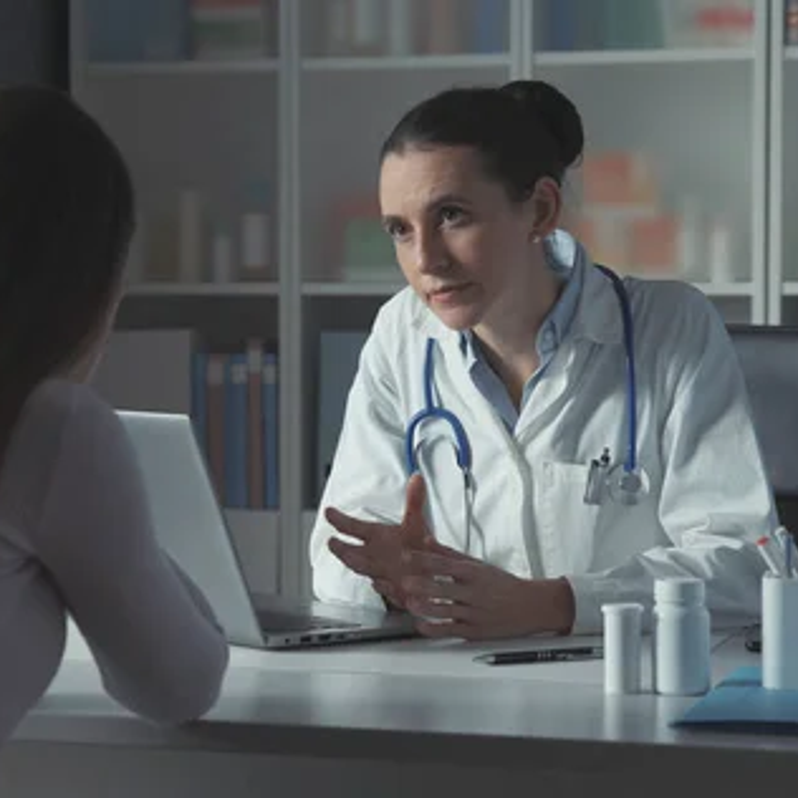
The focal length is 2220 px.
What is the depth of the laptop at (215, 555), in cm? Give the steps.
Opposite edges: (116, 410), (369, 641)
Physical size parallel to the image plane ~ 33.4 cm
Size in the image = sqrt((369 - 116)**2 + (641 - 410)**2) = 343 px
Distance = focal length * physical size / size in the image = 2220 * 33.4 / 343 = 216.2 cm
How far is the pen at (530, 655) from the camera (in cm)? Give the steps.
Opposite edges: (476, 659), (601, 652)
Physical size parallel to the image plane ~ 12.1 cm
Size in the image = sqrt((601 - 476)**2 + (659 - 652)**2) = 125 px
Distance = focal length * physical size / size in the image = 2220 * 12.1 / 125 = 214.9 cm
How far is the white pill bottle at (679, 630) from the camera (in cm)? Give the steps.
Opposite edges: (681, 577), (683, 696)
Physical size parallel to the image plane ~ 10.4 cm
Size in the image = sqrt((683 - 681)**2 + (696 - 577)**2) = 119 px
Distance = focal length * physical size / size in the image = 2220 * 10.4 / 119 = 194.0 cm
